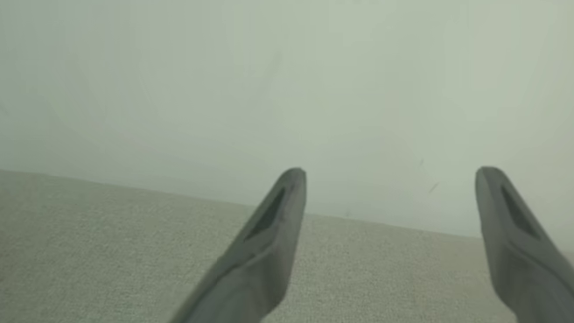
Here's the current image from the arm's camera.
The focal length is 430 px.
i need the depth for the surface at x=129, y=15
56.5 cm.
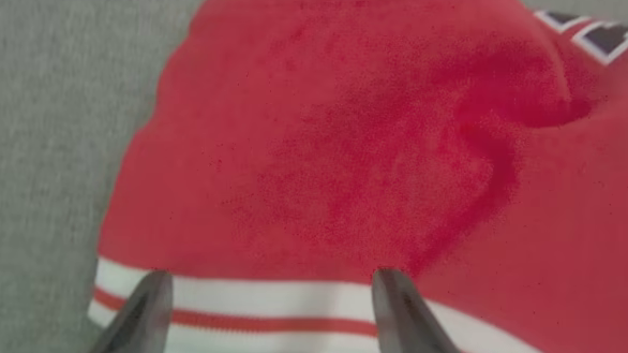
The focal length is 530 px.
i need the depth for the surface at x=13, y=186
13.0 cm.
